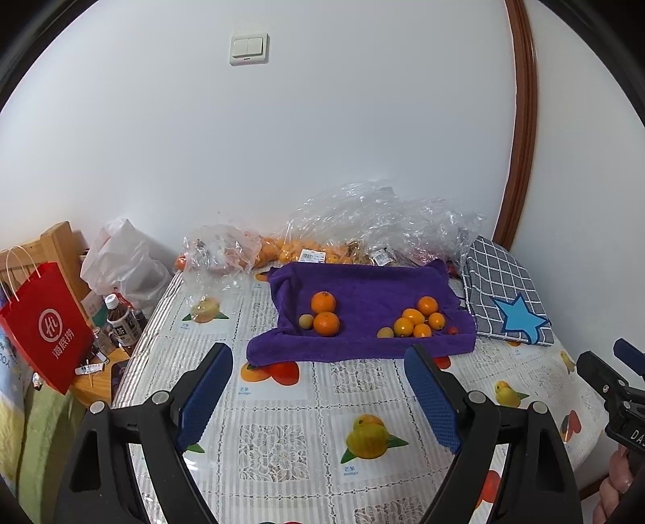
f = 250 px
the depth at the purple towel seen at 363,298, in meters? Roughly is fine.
The purple towel seen at 363,298 sits 0.48 meters from the camera.
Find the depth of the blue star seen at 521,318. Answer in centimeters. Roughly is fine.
From the viewpoint of this photo, the blue star seen at 521,318 is 41 centimeters away.
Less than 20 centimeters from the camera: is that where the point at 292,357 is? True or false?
false
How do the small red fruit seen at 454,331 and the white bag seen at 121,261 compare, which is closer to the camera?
Between the small red fruit seen at 454,331 and the white bag seen at 121,261, the one more in the foreground is the small red fruit.
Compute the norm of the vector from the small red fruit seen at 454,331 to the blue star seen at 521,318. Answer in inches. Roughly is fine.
The distance of the small red fruit seen at 454,331 from the blue star seen at 521,318 is about 8 inches.
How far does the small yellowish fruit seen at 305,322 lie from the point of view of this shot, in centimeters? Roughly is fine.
In camera coordinates, the small yellowish fruit seen at 305,322 has a depth of 40 centimeters.
